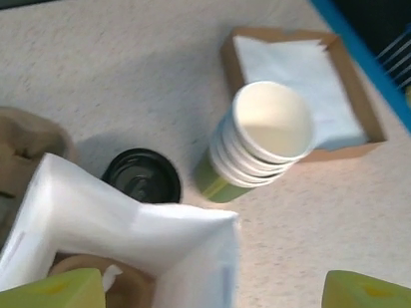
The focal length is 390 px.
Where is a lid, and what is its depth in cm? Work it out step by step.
Location: (141, 177)
Edge pixels: (114, 159), (180, 195)
Size in pixels = √((180 - 114)² + (195 - 159)²) = 75 px
Actual size ≈ 8.5 cm
Depth = focal length · actual size / size in pixels = 390 · 8.5 / 75 = 44.2 cm
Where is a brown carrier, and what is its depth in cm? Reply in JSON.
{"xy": [134, 305], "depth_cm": 39.2}
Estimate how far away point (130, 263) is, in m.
0.385
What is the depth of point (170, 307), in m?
0.324
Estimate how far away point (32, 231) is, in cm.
21.5
